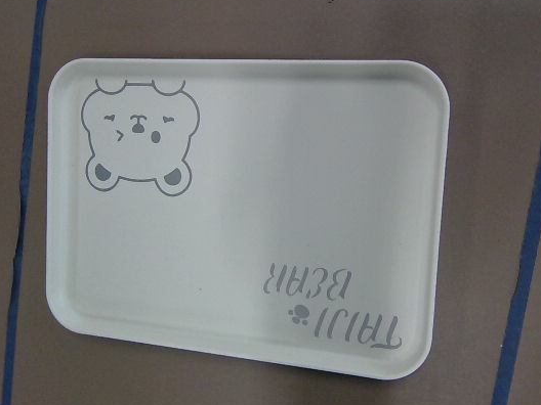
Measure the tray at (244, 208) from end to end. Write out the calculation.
Actual size ≈ 30.9 cm
Opposite edges: (47, 214), (440, 221)
Size in the image = sqrt((440 - 47)^2 + (221 - 214)^2) = 393 px
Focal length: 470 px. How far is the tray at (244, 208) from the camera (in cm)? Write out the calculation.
Depth = focal length * actual size / size in the image = 470 * 30.9 / 393 = 37.0 cm
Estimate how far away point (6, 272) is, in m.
0.416
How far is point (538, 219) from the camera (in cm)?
31.7
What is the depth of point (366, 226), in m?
0.342
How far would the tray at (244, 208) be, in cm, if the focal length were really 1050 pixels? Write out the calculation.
Depth = focal length * actual size / size in the image = 1050 * 30.9 / 393 = 82.6 cm
